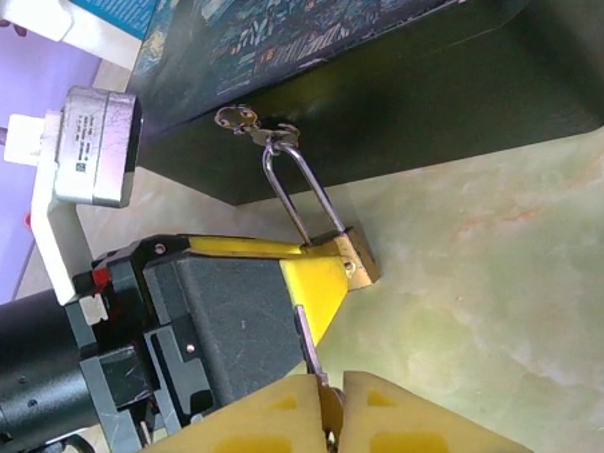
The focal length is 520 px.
### I need to know if the spot at 52,44 is closer than 300mm to the camera. Write 1 for yes and 0 for no.
0

### Report the depth value at the spot at 265,68. Give it in millimetres. Number only.
191

### How much distance separates the camera from the spot at 159,106 (millimetres)? Number only.
259

### I'm wondering how far the spot at 253,373 is from the spot at 265,68. Give it in millimetres. Number only.
109

